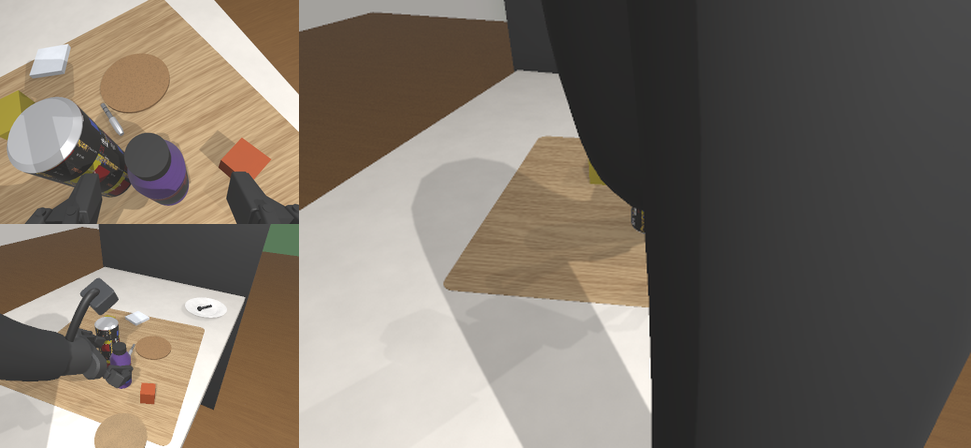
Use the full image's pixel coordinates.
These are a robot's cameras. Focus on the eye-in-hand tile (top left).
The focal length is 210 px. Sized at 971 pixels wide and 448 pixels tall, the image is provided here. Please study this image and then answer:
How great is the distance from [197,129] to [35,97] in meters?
0.255

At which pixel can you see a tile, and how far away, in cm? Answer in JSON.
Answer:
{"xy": [50, 61], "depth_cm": 35.3}

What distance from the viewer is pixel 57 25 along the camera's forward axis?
0.415 meters

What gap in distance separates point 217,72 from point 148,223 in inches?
8.09

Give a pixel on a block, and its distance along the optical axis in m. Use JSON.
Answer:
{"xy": [244, 159], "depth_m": 0.196}

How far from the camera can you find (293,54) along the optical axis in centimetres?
114.6

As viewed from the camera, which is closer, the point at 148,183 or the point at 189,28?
the point at 148,183

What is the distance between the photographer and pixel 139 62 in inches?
12.49

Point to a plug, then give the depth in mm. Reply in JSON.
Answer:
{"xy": [113, 120], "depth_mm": 271}

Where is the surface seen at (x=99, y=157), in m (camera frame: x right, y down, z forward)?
(-0.037, 0.034, 0.156)

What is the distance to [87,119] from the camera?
0.477 ft

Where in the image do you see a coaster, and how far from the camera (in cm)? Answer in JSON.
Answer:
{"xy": [135, 83], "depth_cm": 30.0}

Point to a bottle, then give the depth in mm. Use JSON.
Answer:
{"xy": [156, 169], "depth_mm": 131}

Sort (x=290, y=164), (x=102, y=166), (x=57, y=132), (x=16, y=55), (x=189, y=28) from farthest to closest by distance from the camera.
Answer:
(x=16, y=55)
(x=189, y=28)
(x=290, y=164)
(x=102, y=166)
(x=57, y=132)

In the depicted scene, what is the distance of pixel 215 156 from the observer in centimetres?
23.3

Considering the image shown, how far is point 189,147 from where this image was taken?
24.4 centimetres

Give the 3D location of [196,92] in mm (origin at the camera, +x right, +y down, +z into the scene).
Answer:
(62, -25, 276)

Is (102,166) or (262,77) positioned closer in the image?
(102,166)

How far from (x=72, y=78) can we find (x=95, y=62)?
45mm

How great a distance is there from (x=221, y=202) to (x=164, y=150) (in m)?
0.118

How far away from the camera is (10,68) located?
38.1 cm

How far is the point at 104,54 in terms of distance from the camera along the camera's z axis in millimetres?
347

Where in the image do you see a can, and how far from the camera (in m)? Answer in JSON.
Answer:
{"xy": [65, 146], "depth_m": 0.124}
